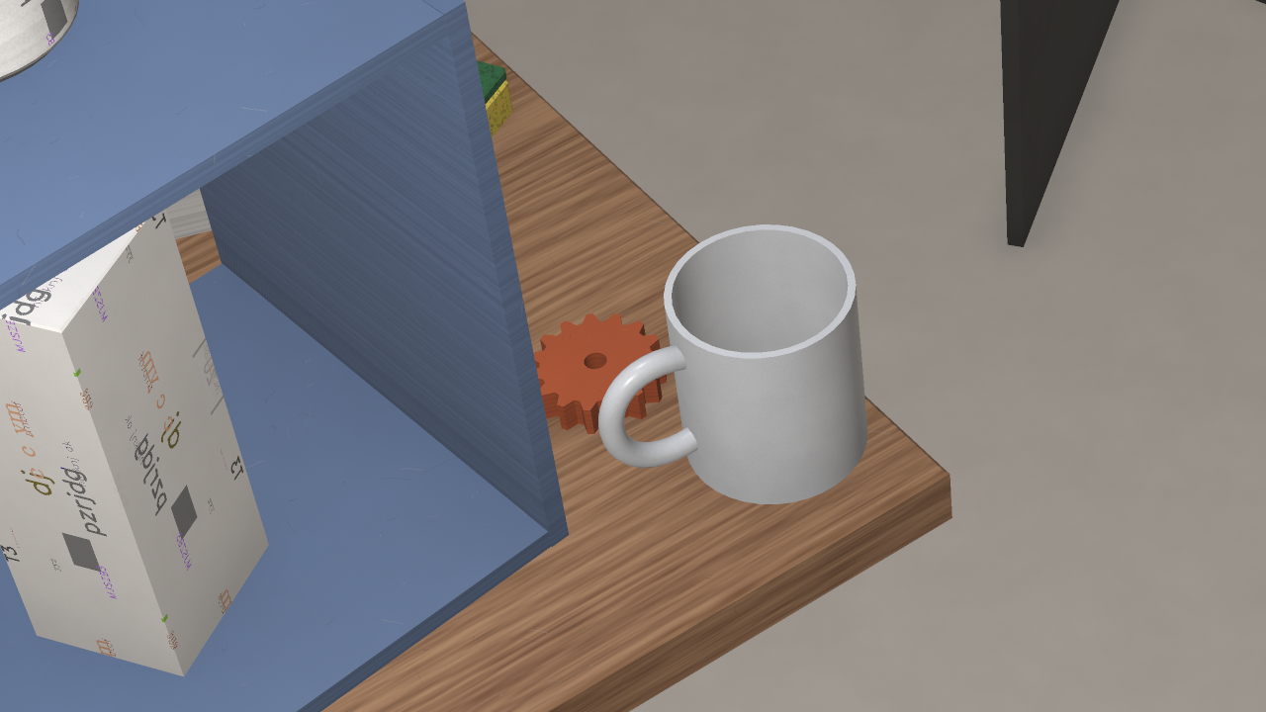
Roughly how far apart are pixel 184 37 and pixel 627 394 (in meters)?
0.235

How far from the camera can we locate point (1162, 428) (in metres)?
2.274

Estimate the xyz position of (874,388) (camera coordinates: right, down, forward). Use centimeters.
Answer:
(19.6, 2.6, 234.1)

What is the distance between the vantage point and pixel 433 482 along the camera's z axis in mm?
1141

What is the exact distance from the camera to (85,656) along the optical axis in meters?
1.097

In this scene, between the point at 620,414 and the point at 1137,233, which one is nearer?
the point at 620,414

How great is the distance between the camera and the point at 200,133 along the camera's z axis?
35.74 inches

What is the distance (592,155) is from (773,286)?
0.174 meters

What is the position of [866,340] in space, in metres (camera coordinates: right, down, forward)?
(0.193, -0.013, 2.380)

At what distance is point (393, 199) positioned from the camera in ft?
3.463

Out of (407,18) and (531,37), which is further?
(531,37)

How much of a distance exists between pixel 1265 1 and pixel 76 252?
1918 mm

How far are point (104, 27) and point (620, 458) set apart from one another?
0.897ft

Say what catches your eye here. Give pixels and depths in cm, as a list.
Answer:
- gear (591, 369): 116.8 cm

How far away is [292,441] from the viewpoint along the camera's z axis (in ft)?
3.825

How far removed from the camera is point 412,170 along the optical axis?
3.367ft

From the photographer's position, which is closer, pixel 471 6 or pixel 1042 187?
pixel 1042 187

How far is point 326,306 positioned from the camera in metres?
1.173
